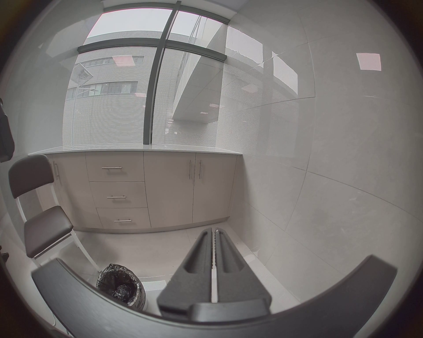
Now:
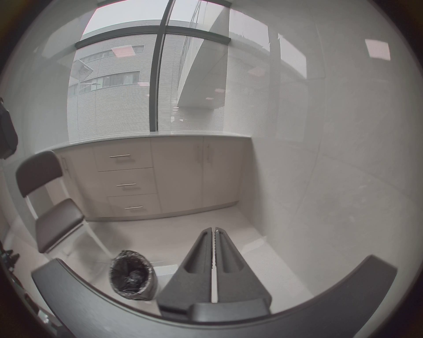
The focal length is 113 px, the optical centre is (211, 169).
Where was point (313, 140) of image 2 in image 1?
[303, 159]
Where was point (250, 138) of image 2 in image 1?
[242, 155]
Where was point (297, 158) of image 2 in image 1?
[287, 177]
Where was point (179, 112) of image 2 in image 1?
[174, 125]
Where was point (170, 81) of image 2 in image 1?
[167, 94]
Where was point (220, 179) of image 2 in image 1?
[211, 194]
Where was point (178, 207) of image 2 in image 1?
[168, 222]
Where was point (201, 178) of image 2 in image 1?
[192, 193]
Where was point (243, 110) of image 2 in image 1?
[236, 127]
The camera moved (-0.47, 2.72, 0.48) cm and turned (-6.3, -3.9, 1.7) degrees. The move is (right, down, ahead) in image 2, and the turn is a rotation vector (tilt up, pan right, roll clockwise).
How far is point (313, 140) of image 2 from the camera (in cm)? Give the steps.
In image 1: (303, 159)
Lens distortion: too large to triangulate
Depth by eye ≈ 43.6 cm
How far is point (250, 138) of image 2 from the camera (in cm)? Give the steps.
In image 1: (242, 155)
Lens distortion: small
Without the rotation = (242, 155) rotated by (6.3, 3.9, -1.7) degrees = (251, 141)
Disparity in y = 141 − 138 = 3 px, too small to triangulate
Depth by eye ≈ 91.4 cm
